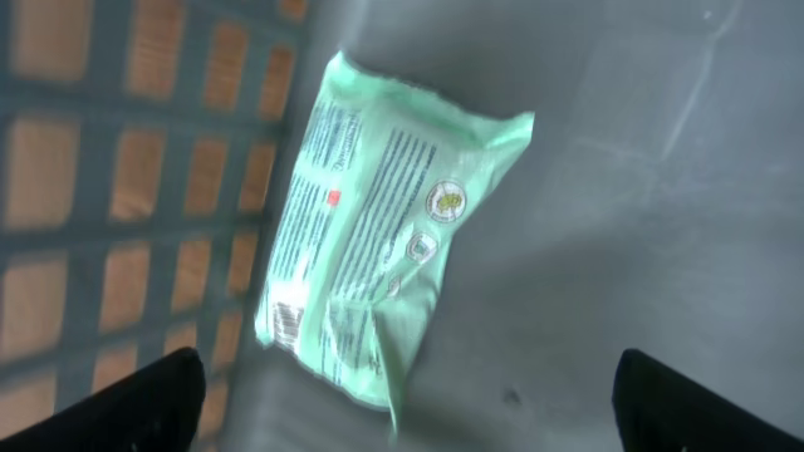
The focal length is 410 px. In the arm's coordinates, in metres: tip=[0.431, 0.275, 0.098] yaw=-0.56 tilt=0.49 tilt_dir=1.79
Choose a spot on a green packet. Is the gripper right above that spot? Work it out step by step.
Green packet: at (406, 158)
Going straight down, the gripper lands at: (463, 296)
Gap right in the picture ≈ -0.014 m
Gap up in the picture ≈ 0.052 m
Picture right, in the arm's axes = (cos(yaw), sin(yaw)) = (cos(-0.56), sin(-0.56)) = (0.847, -0.531)
Picture up, in the arm's axes = (-sin(yaw), cos(yaw)) = (0.531, 0.847)
Move = gap right × picture right + gap up × picture up = -0.014 × (0.847, -0.531) + 0.052 × (0.531, 0.847) = (0.016, 0.051) m
Goal = tip + move = (0.431, 0.275) + (0.016, 0.051) = (0.447, 0.326) m
Distance to move = √(0.016² + 0.051²) = 0.053 m
Lined up (within 0.02 m)? 0.053 ≥ 0.02, so no
